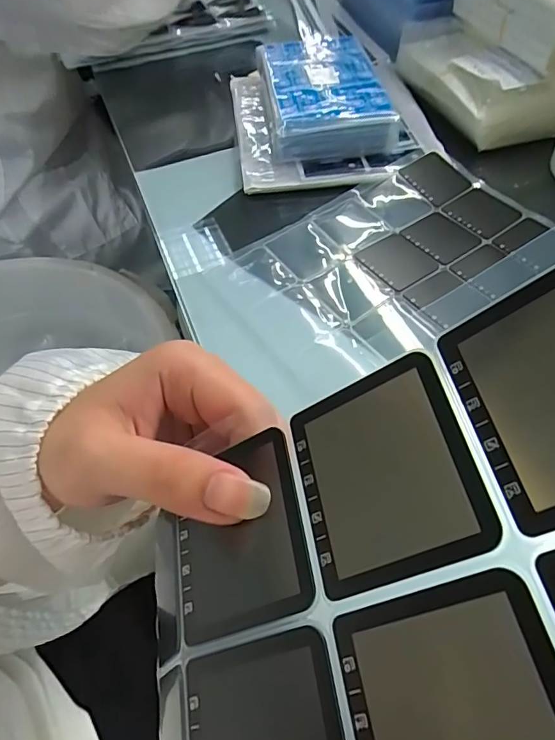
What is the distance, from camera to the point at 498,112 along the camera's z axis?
1.500 ft

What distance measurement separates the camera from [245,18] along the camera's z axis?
26.60 inches

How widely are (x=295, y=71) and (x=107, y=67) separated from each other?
0.308m

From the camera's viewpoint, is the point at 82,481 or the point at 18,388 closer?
the point at 82,481

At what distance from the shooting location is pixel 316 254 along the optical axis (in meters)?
0.413

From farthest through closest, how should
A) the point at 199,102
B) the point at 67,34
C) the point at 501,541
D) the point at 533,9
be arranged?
the point at 199,102 → the point at 67,34 → the point at 533,9 → the point at 501,541

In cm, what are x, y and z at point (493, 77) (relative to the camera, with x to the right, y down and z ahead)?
(21.2, -28.7, 45.9)

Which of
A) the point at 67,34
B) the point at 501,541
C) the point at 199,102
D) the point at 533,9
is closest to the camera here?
the point at 501,541

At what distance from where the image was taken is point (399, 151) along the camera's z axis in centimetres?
48.4

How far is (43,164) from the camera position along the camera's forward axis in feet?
2.752

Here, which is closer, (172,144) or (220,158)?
(220,158)

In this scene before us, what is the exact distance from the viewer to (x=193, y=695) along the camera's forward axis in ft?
0.471

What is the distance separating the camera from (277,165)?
474mm

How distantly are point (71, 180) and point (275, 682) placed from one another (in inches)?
35.35

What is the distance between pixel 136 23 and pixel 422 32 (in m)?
0.350

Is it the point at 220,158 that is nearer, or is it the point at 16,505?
the point at 16,505

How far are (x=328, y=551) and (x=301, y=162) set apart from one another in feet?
1.397

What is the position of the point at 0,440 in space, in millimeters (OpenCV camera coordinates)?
(-102, 26, 181)

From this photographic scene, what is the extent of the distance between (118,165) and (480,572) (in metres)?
0.921

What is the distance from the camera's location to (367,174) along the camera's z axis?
46.1 cm

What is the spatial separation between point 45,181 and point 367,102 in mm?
603

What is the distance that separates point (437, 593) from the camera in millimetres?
112

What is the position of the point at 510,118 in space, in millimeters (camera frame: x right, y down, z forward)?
(228, -245, 457)
